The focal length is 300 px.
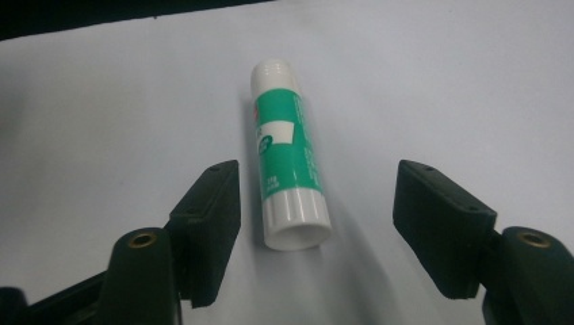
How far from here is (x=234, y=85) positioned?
0.182 meters

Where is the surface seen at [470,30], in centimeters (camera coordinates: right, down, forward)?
(14.1, -10.2, 22.6)

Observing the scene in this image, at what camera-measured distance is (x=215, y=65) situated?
0.640 feet

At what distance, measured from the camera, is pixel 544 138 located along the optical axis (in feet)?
0.516

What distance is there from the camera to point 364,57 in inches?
7.96

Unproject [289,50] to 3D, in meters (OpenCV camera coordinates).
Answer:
(0.001, -0.078, 0.206)

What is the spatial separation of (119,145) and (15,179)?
0.155ft

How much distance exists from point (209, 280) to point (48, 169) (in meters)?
0.125

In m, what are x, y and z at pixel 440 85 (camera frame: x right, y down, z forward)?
(0.096, -0.048, 0.184)

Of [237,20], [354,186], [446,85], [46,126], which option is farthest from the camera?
[237,20]

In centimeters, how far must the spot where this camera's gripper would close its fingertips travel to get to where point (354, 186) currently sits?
3.4

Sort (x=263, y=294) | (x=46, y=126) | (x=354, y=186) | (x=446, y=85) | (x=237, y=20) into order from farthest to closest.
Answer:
(x=237, y=20)
(x=446, y=85)
(x=46, y=126)
(x=354, y=186)
(x=263, y=294)

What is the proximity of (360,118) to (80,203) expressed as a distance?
145mm

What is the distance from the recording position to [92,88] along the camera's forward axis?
0.590 feet

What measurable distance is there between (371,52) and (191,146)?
0.140 metres

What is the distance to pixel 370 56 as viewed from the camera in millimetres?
203

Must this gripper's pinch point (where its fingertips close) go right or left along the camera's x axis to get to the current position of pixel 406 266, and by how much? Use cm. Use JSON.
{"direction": "right", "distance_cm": 3.8}

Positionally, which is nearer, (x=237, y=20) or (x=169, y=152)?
(x=169, y=152)

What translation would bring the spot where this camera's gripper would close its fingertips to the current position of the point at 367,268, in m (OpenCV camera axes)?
(0.022, 0.035, 0.002)

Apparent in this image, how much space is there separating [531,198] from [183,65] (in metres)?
0.208

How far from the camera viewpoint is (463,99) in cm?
17.6

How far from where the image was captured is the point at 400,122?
6.43 inches

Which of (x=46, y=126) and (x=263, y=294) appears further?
(x=46, y=126)

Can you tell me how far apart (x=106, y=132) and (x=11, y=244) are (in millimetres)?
65

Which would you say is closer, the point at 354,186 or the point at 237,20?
the point at 354,186

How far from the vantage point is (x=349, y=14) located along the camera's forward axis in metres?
0.240

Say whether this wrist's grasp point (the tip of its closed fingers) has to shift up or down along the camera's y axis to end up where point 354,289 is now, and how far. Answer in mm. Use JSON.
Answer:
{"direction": "down", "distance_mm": 41}
